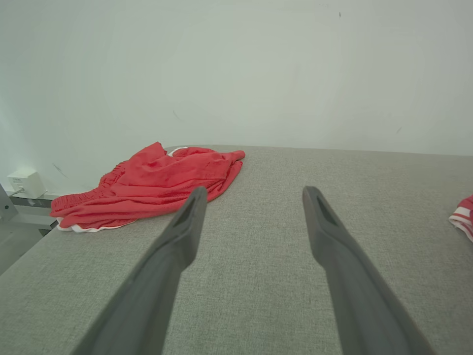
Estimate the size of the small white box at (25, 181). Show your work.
Physical span ≈ 11.1 cm
Edge pixels: (22, 167), (30, 198)
Span in the image = √((30 - 22)² + (198 - 167)²) = 32 px
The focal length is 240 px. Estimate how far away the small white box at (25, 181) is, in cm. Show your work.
Distance from the camera = focal length × physical span / span in the image = 240 × 11.1 / 32 = 83.2 cm
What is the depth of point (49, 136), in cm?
72.8
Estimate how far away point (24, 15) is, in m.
0.56
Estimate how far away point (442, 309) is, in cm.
18.9
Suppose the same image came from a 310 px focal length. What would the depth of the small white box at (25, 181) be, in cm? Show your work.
Distance from the camera = focal length × physical span / span in the image = 310 × 11.1 / 32 = 107.5 cm
